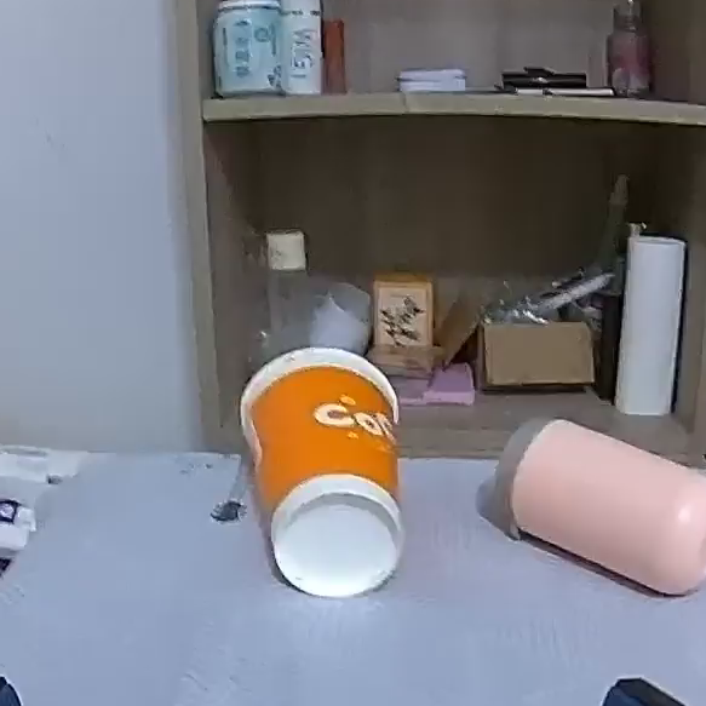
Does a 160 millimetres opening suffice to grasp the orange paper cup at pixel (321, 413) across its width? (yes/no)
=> Yes.
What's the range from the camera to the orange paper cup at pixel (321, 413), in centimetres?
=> 45.0 centimetres.
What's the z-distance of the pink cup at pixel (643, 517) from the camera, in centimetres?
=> 39.9 centimetres.
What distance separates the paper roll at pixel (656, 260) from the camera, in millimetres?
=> 808 millimetres.
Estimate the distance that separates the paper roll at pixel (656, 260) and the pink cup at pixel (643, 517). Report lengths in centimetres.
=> 50.2 centimetres.
